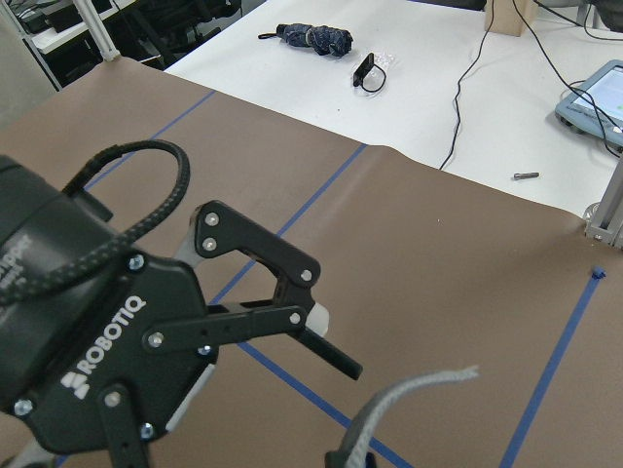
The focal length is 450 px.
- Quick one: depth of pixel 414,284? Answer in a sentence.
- Looking through the camera, pixel 414,284 is about 23.3 inches away.
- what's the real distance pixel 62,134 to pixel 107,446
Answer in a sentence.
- Pixel 62,134 and pixel 107,446 sit about 38.6 inches from each other.
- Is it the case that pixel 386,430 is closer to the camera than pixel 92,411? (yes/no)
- no
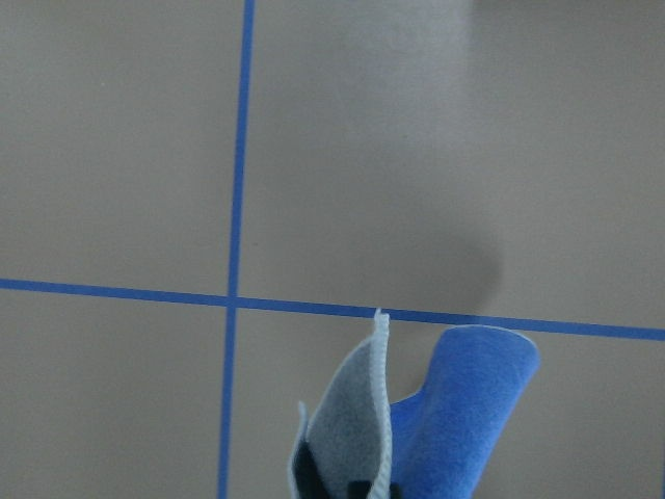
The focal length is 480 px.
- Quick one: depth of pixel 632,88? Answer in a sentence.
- Looking through the camera, pixel 632,88 is about 16.5 inches away.
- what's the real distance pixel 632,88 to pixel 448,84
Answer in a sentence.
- Pixel 632,88 and pixel 448,84 sit about 6.2 inches from each other.
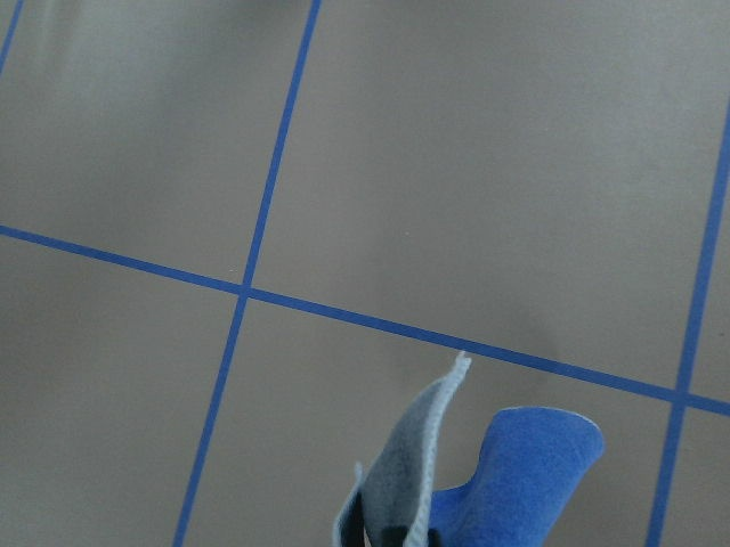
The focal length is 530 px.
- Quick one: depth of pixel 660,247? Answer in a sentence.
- Looking through the camera, pixel 660,247 is about 17.3 inches away.
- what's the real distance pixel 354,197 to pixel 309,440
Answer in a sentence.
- Pixel 354,197 and pixel 309,440 sit about 9.1 inches from each other.
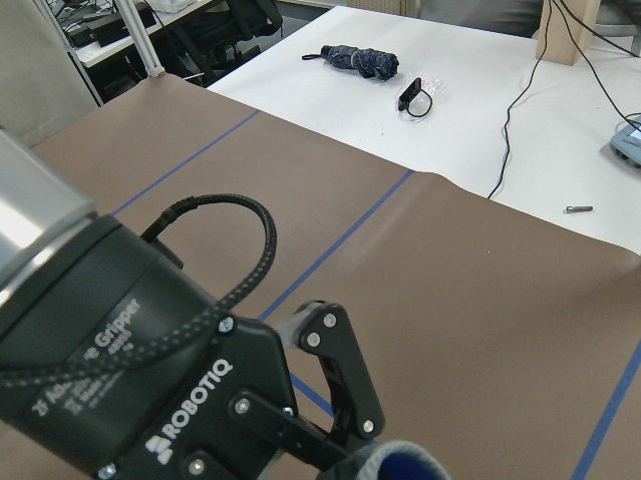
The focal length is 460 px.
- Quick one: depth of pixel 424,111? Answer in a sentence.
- Looking through the camera, pixel 424,111 is about 43.0 inches away.
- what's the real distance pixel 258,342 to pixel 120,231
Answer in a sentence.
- Pixel 258,342 and pixel 120,231 sit about 2.7 inches from each other.
